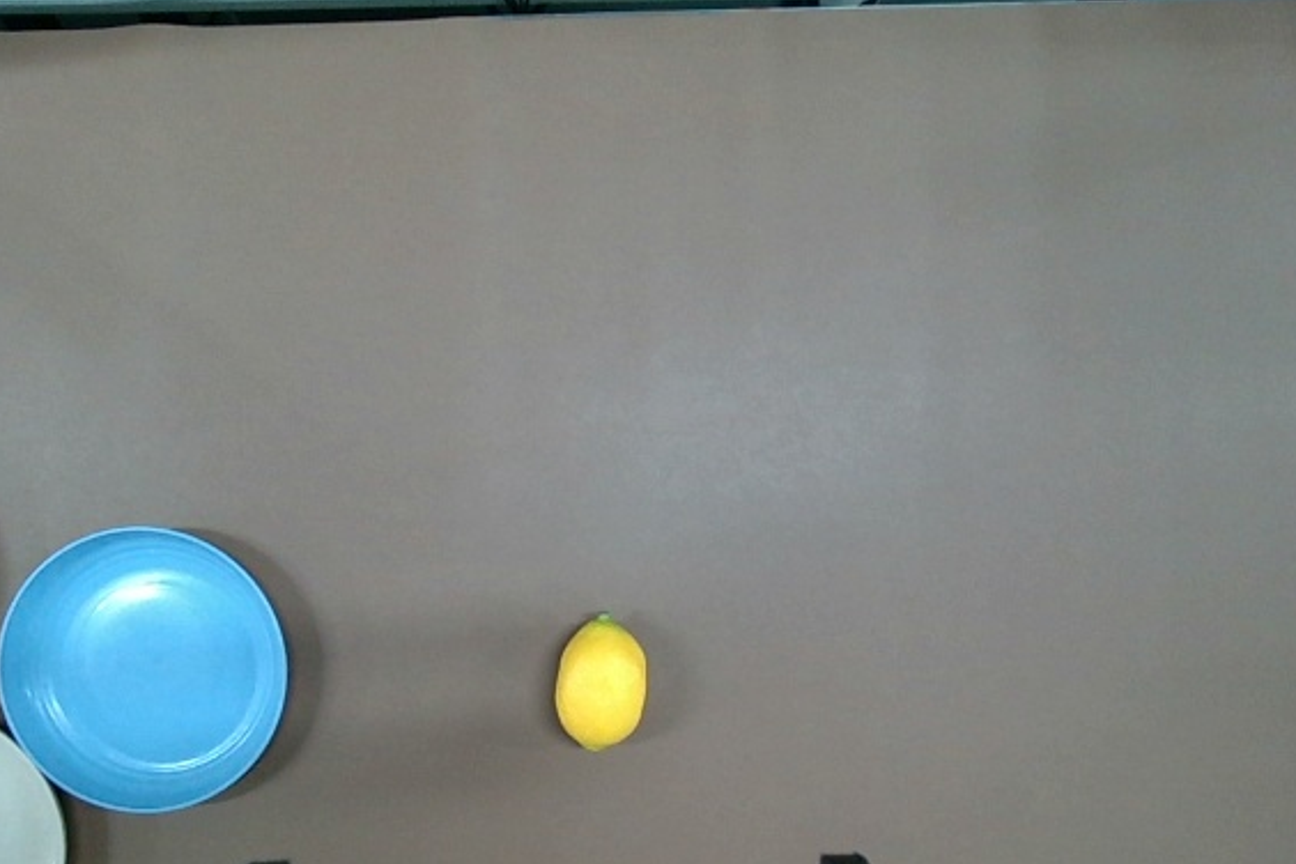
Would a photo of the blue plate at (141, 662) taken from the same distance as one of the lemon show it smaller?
no
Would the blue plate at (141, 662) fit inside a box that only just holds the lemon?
no
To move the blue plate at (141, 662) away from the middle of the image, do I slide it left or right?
left
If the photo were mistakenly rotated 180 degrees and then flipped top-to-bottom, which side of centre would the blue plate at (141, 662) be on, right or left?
right
